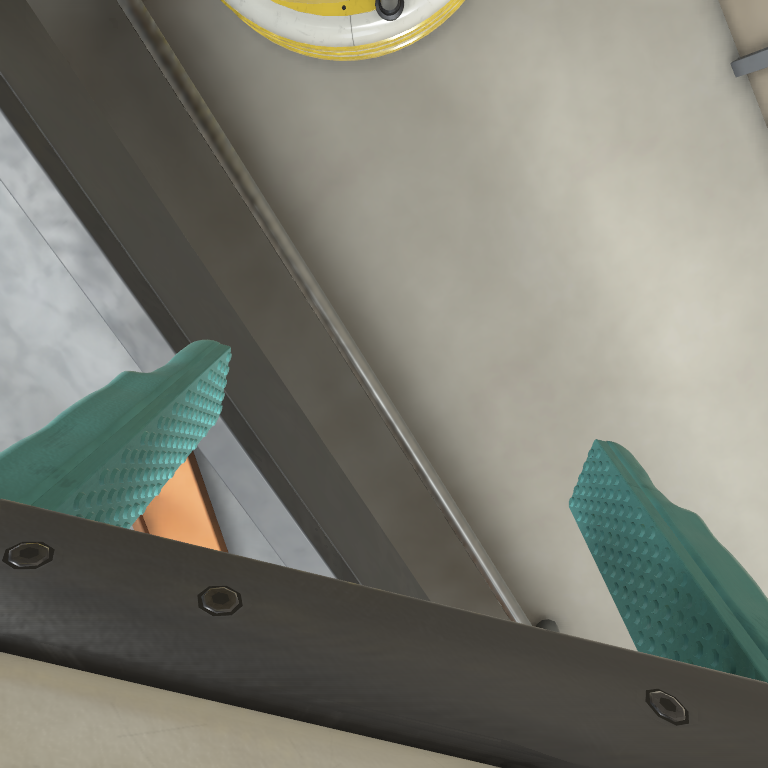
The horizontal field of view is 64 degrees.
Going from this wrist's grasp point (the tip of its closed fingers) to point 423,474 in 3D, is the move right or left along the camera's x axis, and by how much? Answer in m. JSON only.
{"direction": "right", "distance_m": 0.073}

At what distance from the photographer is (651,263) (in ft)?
4.276

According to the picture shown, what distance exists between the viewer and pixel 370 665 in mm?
62

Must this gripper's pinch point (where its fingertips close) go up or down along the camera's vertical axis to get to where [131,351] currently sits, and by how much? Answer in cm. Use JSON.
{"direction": "up", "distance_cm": 3.6}

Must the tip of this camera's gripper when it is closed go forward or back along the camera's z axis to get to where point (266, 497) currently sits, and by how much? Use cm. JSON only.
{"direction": "forward", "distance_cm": 27.2}

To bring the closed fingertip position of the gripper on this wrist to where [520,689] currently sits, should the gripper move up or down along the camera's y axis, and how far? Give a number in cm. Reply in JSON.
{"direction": "down", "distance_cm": 1.9}

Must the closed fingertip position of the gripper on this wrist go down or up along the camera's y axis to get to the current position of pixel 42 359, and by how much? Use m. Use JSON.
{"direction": "up", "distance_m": 0.032}

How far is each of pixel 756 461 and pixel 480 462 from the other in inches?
25.39

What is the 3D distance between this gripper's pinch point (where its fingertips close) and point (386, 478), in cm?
132.6

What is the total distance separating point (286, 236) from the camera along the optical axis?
1097 millimetres

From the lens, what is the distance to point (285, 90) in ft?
4.031

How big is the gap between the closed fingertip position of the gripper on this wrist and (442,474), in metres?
1.321

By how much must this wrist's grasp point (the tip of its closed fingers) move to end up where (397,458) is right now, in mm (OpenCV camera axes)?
(26, 167, 1289)

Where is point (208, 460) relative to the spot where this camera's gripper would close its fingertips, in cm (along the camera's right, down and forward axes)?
(-13.6, 4.3, 26.4)

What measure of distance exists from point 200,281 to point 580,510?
1.399 ft

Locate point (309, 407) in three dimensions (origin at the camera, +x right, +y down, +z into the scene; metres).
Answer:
(-0.176, 0.056, 1.443)

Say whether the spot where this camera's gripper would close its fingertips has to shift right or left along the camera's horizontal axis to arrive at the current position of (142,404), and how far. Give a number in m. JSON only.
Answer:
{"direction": "left", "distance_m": 0.057}

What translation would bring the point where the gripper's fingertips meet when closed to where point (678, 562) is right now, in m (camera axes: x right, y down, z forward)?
(0.054, 0.023, -0.060)

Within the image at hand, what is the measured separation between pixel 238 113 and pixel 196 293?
2.927ft

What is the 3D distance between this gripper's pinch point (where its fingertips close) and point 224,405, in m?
0.293
